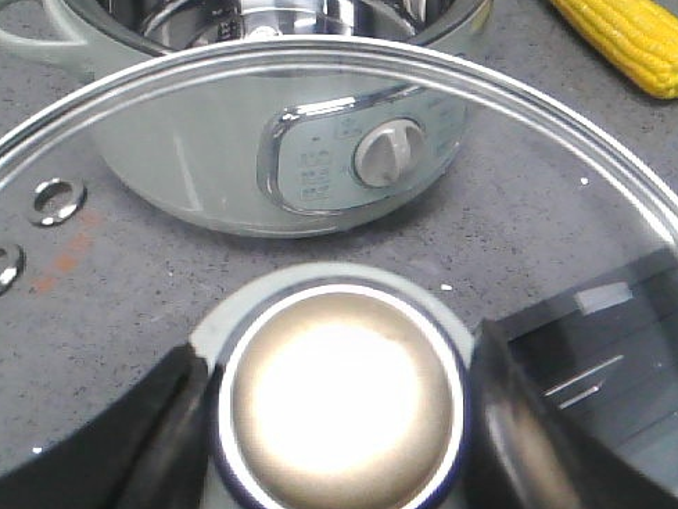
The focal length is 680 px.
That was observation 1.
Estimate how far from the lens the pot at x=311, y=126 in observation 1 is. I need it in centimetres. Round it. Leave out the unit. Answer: 32
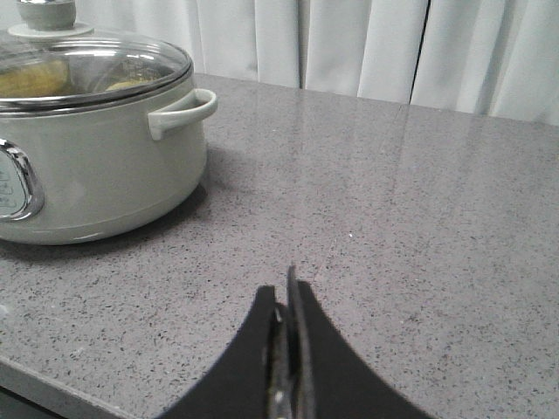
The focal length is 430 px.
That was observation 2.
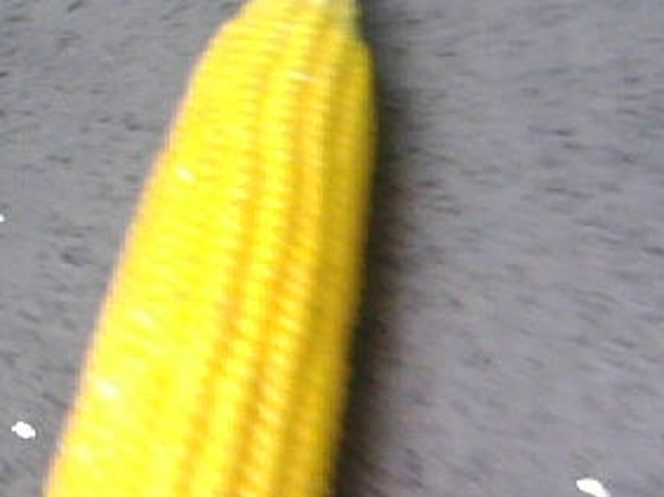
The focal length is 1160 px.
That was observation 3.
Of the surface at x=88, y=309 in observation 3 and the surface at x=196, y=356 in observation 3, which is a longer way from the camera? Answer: surface at x=88, y=309 in observation 3
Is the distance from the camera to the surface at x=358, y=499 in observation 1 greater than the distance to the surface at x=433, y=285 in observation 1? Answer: nope
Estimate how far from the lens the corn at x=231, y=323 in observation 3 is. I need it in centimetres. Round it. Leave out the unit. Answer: 22
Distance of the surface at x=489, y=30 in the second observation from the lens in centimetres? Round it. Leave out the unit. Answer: 65
